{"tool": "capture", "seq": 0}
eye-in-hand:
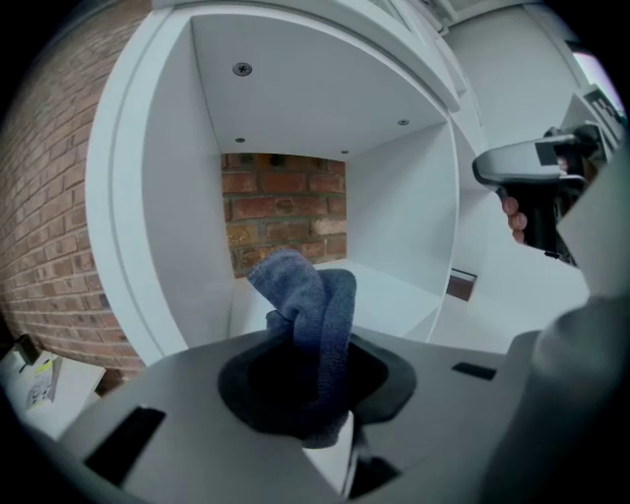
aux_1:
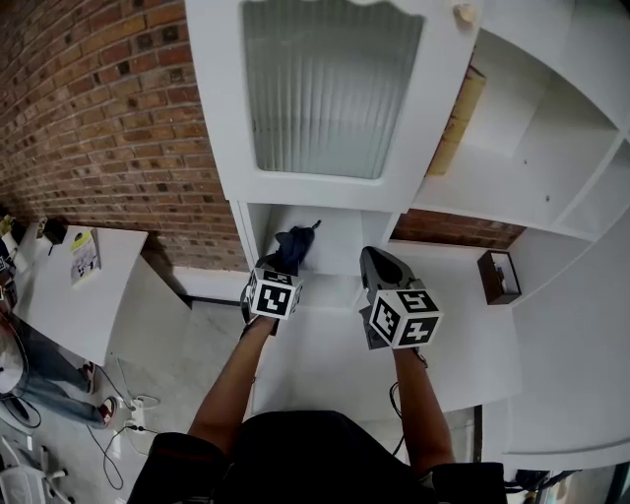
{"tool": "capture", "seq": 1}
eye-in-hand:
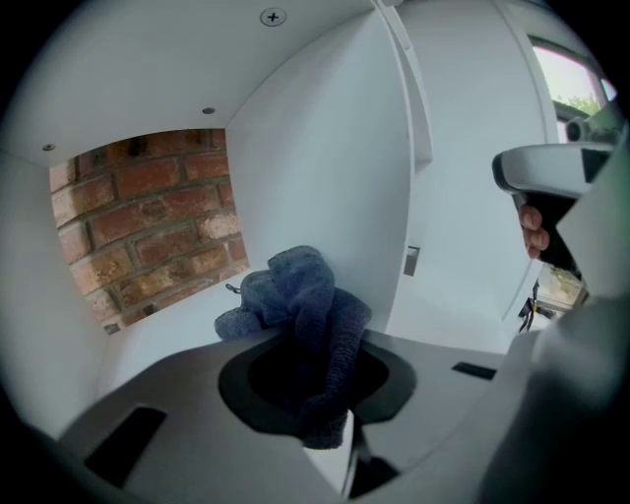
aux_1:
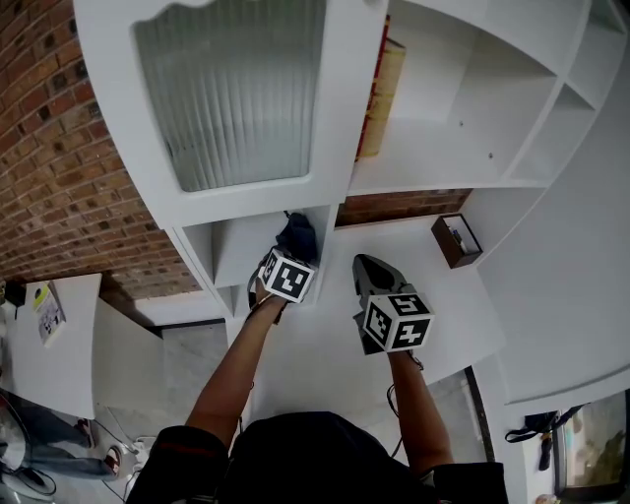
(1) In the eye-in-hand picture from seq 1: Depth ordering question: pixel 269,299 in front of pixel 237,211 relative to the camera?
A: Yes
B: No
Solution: A
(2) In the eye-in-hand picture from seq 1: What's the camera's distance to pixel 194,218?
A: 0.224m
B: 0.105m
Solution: A
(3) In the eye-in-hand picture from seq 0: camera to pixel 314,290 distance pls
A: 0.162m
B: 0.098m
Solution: B
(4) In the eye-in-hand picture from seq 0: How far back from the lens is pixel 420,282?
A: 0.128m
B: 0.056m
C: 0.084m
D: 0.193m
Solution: D
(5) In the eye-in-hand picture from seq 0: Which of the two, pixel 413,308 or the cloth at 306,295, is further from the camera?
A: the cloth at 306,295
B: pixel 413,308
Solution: B
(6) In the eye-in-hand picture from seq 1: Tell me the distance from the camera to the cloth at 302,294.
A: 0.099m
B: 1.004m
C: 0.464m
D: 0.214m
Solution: A
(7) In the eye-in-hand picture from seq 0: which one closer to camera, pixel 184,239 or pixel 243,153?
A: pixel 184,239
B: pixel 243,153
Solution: A
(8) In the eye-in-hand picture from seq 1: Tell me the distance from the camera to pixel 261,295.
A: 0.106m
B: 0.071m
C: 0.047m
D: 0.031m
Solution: A
